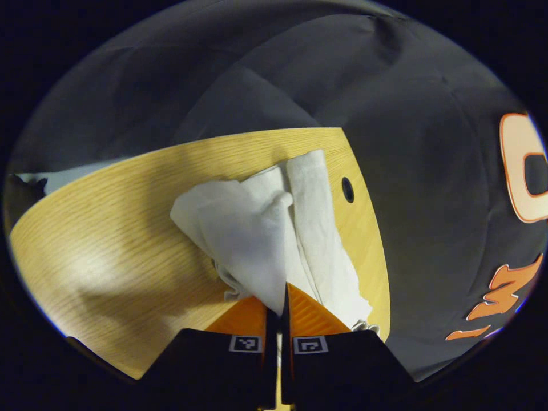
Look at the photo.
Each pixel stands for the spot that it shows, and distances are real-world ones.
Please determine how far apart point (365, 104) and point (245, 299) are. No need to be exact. approx. 48 centimeters
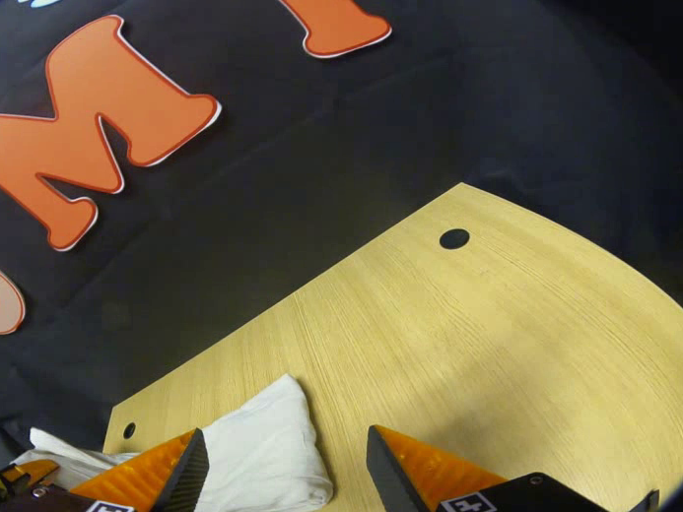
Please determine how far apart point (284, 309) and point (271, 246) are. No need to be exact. approx. 14 centimeters
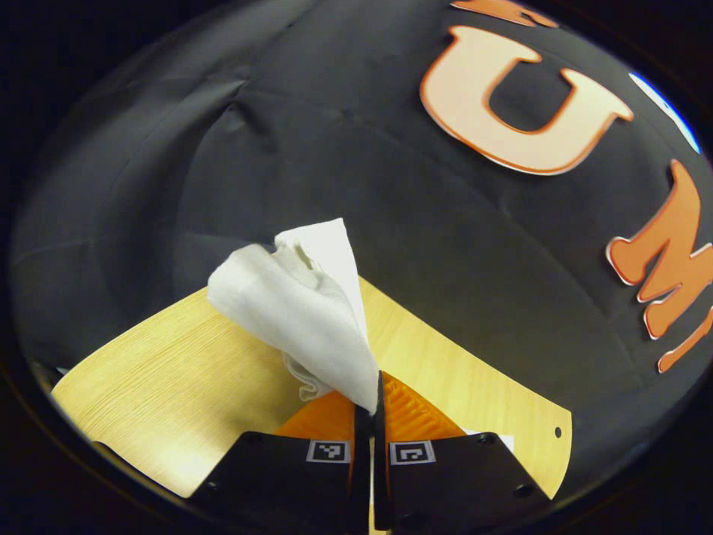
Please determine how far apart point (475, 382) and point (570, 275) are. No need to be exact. approx. 35 centimeters
